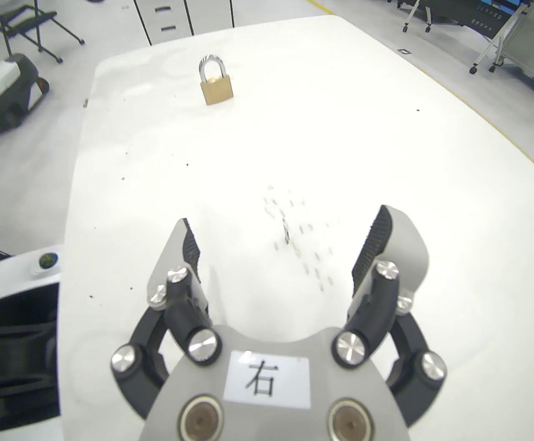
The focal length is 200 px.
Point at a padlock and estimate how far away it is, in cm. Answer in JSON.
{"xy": [215, 89], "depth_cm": 29.7}
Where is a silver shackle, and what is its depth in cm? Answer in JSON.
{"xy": [223, 69], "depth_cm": 28.9}
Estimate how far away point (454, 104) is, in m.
0.30
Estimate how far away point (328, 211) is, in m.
0.21
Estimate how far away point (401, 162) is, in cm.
24.1
